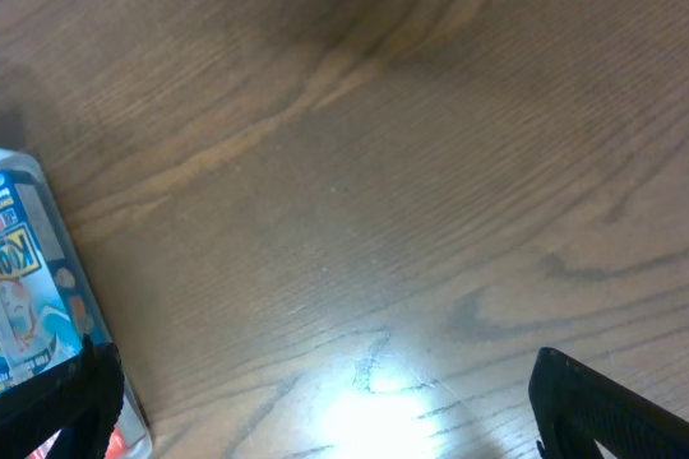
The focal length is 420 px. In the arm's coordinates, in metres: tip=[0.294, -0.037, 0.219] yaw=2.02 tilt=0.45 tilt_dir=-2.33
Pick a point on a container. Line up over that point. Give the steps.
Container: pixel (10, 307)
Going straight down, the gripper lands at: (377, 271)
Error right in the picture ≈ -0.300 m
Error up in the picture ≈ -0.036 m
Picture right, in the arm's axes = (cos(yaw), sin(yaw)) = (cos(2.02), sin(2.02)) = (-0.434, 0.901)
Picture up, in the arm's axes = (-sin(yaw), cos(yaw)) = (-0.901, -0.434)
Move = error right × picture right + error up × picture up = -0.300 × (-0.434, 0.901) + (-0.036) × (-0.901, -0.434) = (0.163, -0.255) m
Target = tip + move = (0.294, -0.037) + (0.163, -0.255) = (0.457, -0.292) m
Distance to move = √(0.163² + (-0.255)²) = 0.303 m
Already lined up (within 0.02 m)? 0.303 ≥ 0.02, so no
